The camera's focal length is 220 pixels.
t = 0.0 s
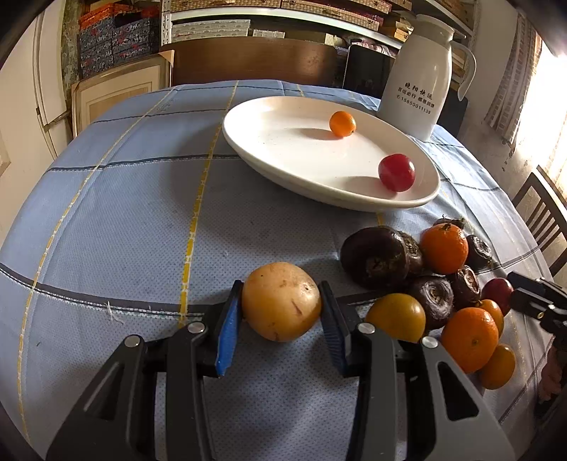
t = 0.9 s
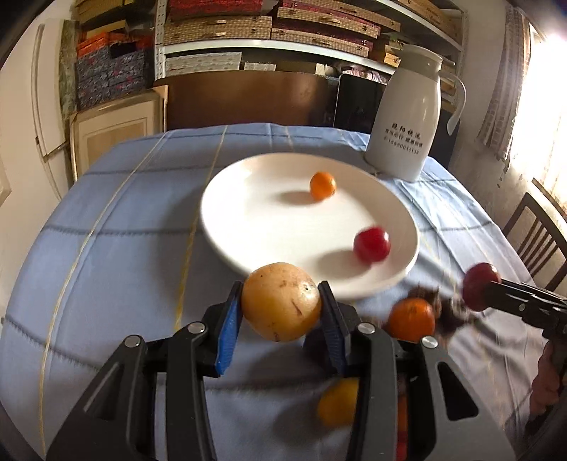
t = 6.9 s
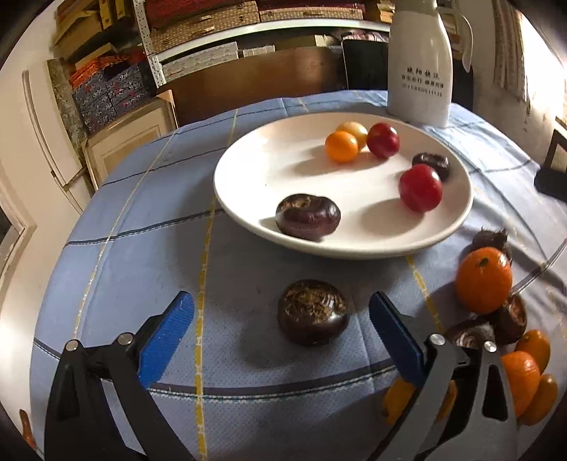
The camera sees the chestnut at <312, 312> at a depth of 11 centimetres.
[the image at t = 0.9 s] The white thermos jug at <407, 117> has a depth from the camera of 32 centimetres.
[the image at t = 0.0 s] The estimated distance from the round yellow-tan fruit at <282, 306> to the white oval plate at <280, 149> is 18 centimetres.
